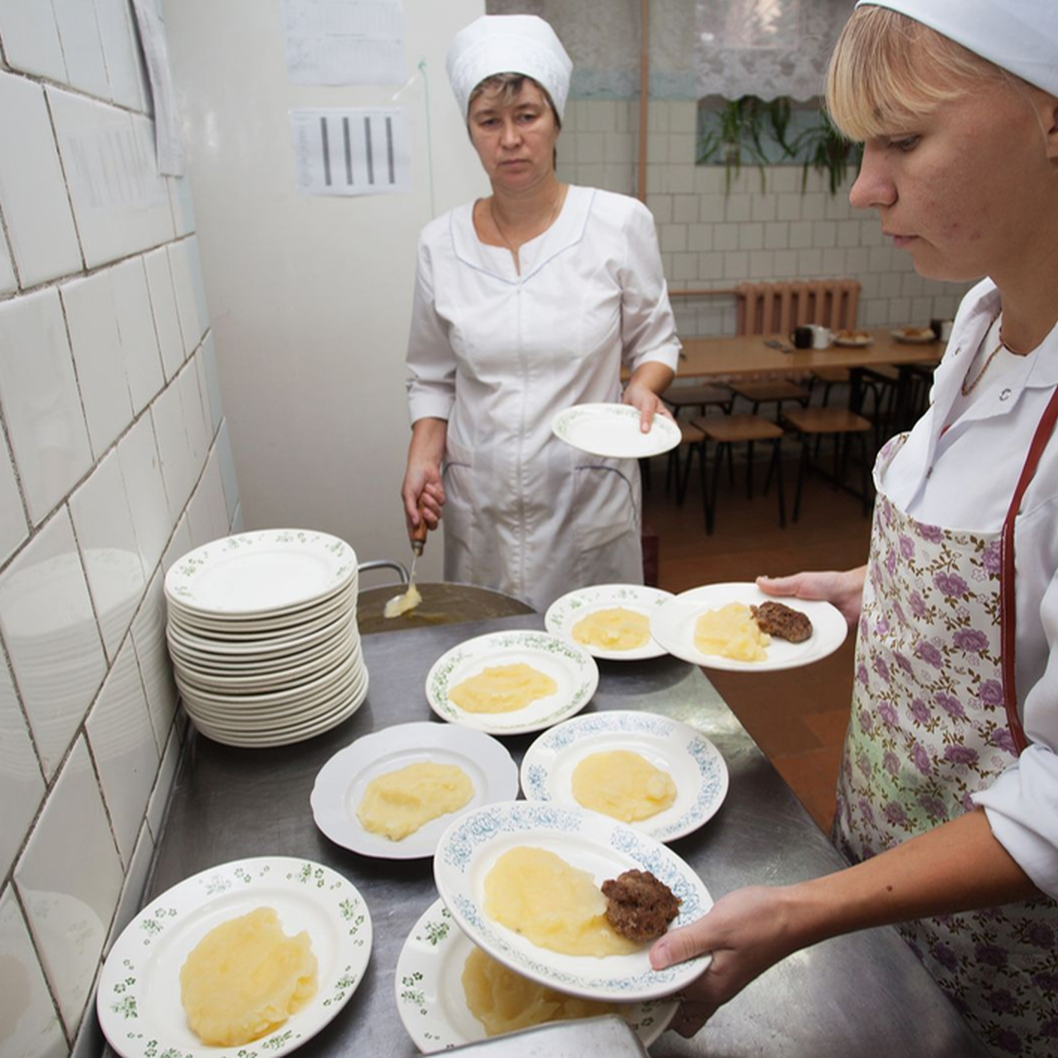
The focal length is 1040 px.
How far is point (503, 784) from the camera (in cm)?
128.7
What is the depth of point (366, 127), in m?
2.407
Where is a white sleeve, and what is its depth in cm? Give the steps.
Location: (429, 349)
Edge pixels: (423, 240), (432, 415)
Size in pixels = sqrt((432 - 423)^2 + (415 - 240)^2) = 175 px
True size: about 37.1 cm
Depth = focal length * true size / size in pixels = 1040 * 37.1 / 175 = 220.5 cm
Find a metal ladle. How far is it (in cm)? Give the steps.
Location: (412, 579)
Edge pixels: (396, 617), (426, 521)
Size in pixels = sqrt((426 - 396)^2 + (617 - 521)^2) = 101 px
True size: about 17.6 cm
Depth = focal length * true size / size in pixels = 1040 * 17.6 / 101 = 181.2 cm
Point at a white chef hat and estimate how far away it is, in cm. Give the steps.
Location: (509, 55)
Edge pixels: (448, 52), (570, 58)
Size in pixels = sqrt((570 - 448)^2 + (58 - 52)^2) = 122 px
True size: about 22.4 cm
Depth = focal length * true size / size in pixels = 1040 * 22.4 / 122 = 191.0 cm
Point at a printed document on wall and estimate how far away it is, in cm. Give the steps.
Location: (352, 151)
Edge pixels: (294, 146), (412, 155)
Size in pixels = sqrt((412 - 294)^2 + (155 - 146)^2) = 118 px
True size: about 27.4 cm
Depth = focal length * true size / size in pixels = 1040 * 27.4 / 118 = 241.5 cm
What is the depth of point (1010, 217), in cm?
101.9
